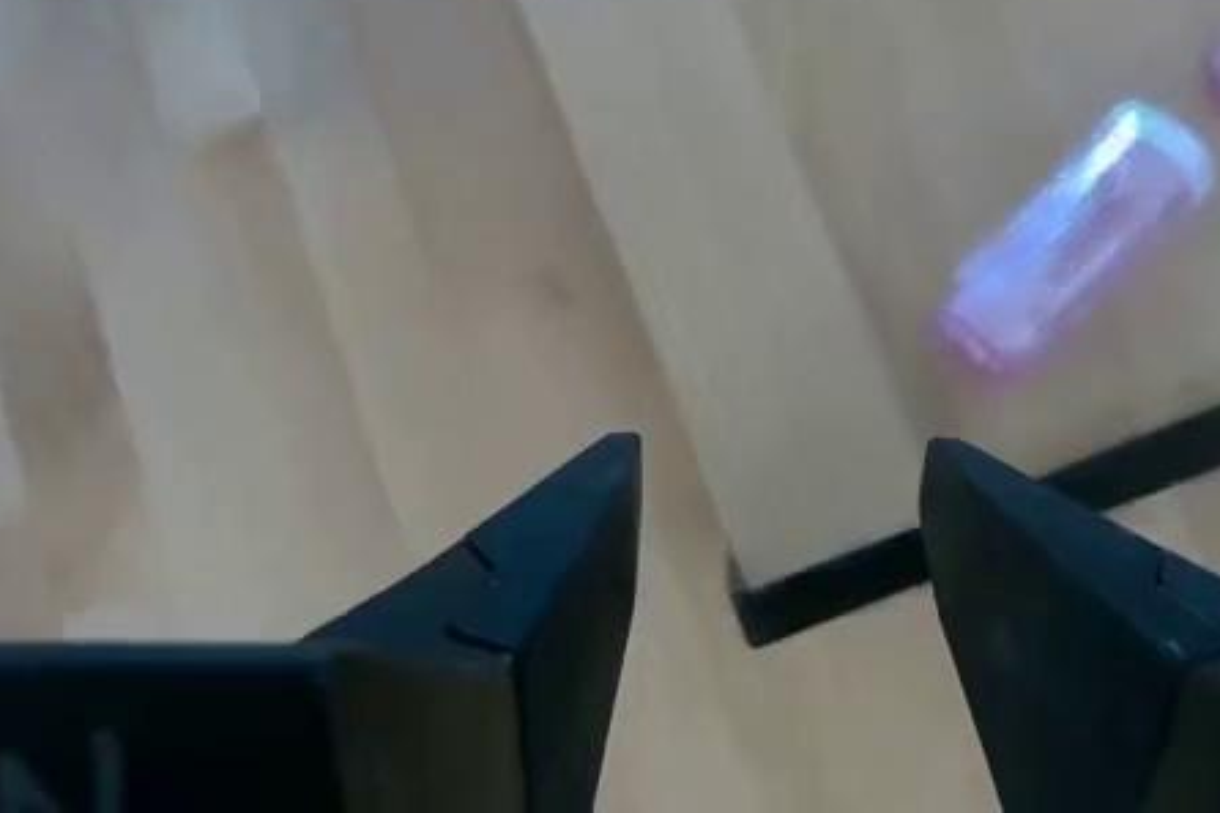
est. length of the pink bottle at pixel <1131, 184> ... 7 cm
width of the pink bottle at pixel <1131, 184> ... 3 cm
